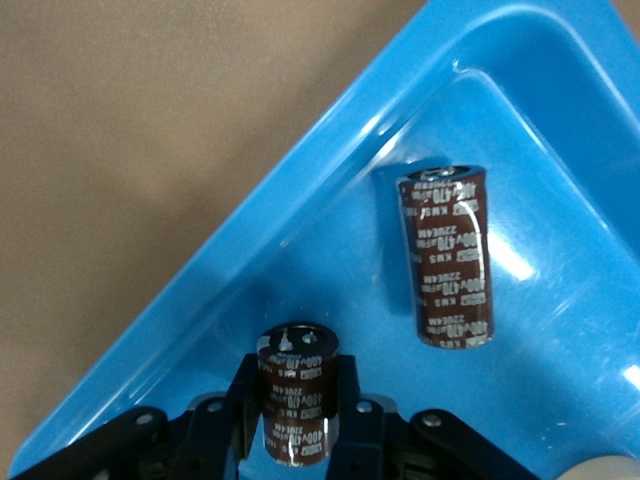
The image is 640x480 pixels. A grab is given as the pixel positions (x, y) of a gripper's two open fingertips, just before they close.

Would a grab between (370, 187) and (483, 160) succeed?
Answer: Yes

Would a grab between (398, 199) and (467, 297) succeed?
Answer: No

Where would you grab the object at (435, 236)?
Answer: [[371, 262], [497, 238]]

